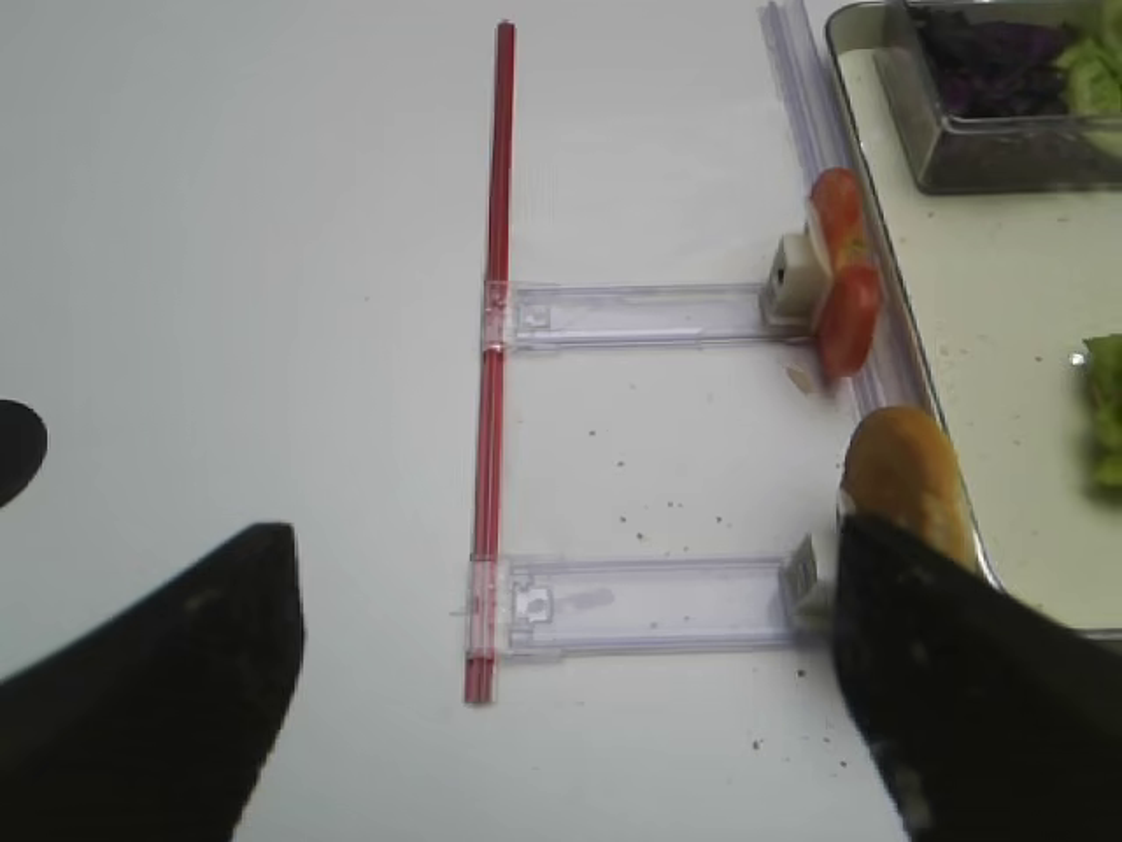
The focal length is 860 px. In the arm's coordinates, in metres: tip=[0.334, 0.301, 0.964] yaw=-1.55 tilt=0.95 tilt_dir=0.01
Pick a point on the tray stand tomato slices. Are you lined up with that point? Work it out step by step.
Tray stand tomato slices: at (842, 271)
Spot straight below the gripper: (553, 793)
Error right in the picture ≈ 0.118 m
Error up in the picture ≈ 0.187 m
Picture right, in the arm's axes = (cos(yaw), sin(yaw)) = (cos(-1.55), sin(-1.55)) = (0.021, -1.000)
Picture up, in the arm's axes = (-sin(yaw), cos(yaw)) = (1.000, 0.021)
Move = error right × picture right + error up × picture up = 0.118 × (0.021, -1.000) + 0.187 × (1.000, 0.021) = (0.189, -0.114) m
Goal = tip + move = (0.334, 0.301) + (0.189, -0.114) = (0.523, 0.187) m
Length of the move = √(0.189² + (-0.114)²) = 0.221 m
Lined up (within 0.02 m)? 0.221 ≥ 0.02, so no
